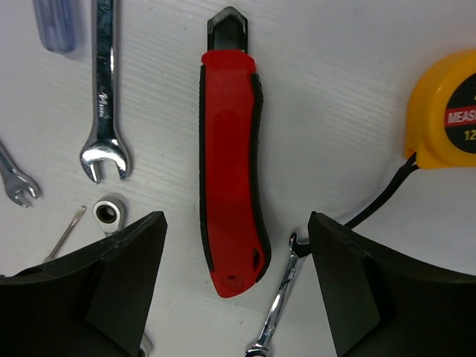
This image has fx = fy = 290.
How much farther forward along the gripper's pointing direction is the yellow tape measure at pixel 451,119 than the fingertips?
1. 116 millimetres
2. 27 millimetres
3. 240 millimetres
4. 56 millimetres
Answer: 2
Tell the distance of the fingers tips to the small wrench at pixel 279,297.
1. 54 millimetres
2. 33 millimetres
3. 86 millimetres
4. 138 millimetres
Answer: 3
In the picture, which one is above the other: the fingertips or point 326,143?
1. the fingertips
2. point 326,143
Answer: 2
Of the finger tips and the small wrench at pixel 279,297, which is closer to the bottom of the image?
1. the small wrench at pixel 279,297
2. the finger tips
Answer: 1
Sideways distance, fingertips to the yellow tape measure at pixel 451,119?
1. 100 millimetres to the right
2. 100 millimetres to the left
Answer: 1
